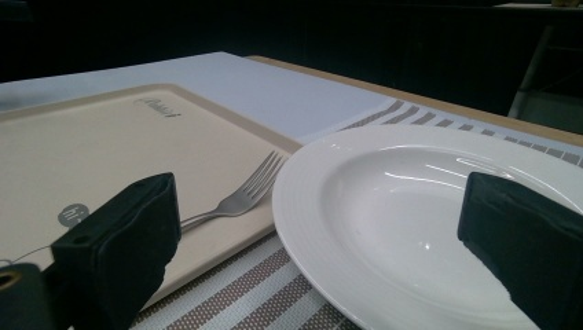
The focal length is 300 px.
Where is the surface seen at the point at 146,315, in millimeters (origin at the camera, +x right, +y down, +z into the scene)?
(-73, 77, 151)

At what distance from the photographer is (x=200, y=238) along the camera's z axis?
196 millimetres

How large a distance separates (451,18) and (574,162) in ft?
3.466

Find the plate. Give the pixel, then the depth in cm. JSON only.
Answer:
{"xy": [413, 219], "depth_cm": 20.5}

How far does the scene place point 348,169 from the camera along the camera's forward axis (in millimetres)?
228

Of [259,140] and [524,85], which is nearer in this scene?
[259,140]

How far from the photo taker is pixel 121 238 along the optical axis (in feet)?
0.203

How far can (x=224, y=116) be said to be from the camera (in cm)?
36.7

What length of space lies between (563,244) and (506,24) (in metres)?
1.255

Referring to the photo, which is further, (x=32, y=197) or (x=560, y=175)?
(x=32, y=197)

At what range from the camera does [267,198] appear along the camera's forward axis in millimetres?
231

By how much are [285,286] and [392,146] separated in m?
0.145

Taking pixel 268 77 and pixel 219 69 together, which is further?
pixel 219 69

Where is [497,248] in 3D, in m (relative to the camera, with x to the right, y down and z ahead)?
(0.052, 0.021, 0.075)

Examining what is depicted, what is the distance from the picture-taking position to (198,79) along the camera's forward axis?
0.540m

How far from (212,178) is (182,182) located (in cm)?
2.5

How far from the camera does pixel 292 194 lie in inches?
7.31

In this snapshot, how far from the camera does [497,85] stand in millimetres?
1482
